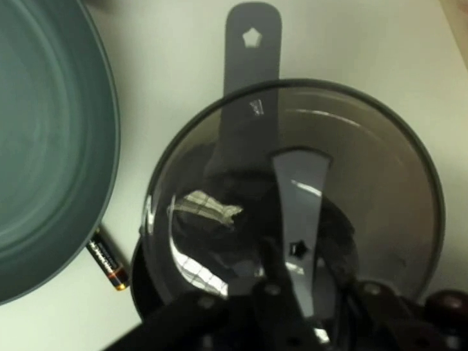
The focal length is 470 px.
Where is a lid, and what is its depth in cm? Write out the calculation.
Location: (296, 171)
Edges: (151, 183), (443, 208)
Apparent size = sqrt((443 - 151)^2 + (208 - 183)^2) = 293 px
Real size ≈ 11.0 cm
Distance from the camera = focal length * real size / apparent size = 470 * 11.0 / 293 = 17.6 cm
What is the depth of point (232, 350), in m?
0.122
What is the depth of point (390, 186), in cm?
17.5
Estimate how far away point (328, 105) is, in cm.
16.8
